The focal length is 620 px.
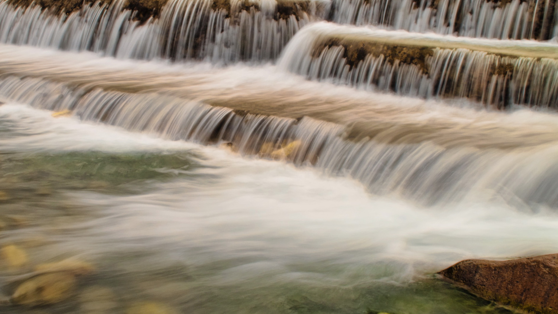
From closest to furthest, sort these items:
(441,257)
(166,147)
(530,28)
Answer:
1. (441,257)
2. (166,147)
3. (530,28)

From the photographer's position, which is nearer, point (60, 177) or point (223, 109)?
point (60, 177)

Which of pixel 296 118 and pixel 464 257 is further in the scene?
pixel 296 118

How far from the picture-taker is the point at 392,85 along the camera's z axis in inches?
243

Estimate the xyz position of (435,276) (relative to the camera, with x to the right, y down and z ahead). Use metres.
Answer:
(0.80, 0.62, 3.25)

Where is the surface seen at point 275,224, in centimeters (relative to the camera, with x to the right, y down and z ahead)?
(-3, 43, 400)

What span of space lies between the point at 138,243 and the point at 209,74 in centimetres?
404

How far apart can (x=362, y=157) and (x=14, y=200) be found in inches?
99.7

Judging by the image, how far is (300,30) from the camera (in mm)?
7745

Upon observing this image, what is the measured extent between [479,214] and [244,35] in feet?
14.1

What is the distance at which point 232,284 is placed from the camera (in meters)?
3.21

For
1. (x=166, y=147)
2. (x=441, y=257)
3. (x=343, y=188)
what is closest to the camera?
(x=441, y=257)

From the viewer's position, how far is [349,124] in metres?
5.15

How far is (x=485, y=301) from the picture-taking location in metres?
3.01

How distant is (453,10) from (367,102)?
2.20 metres

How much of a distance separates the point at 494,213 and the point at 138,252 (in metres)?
2.27

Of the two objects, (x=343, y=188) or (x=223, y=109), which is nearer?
(x=343, y=188)

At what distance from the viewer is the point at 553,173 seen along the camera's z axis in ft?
13.9

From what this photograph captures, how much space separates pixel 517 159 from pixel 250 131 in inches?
83.0

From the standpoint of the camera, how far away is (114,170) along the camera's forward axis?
15.7 feet

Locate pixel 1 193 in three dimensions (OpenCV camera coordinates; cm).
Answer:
(-194, 25, 414)

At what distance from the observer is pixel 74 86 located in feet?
21.9

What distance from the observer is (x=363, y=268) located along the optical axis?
3.41m
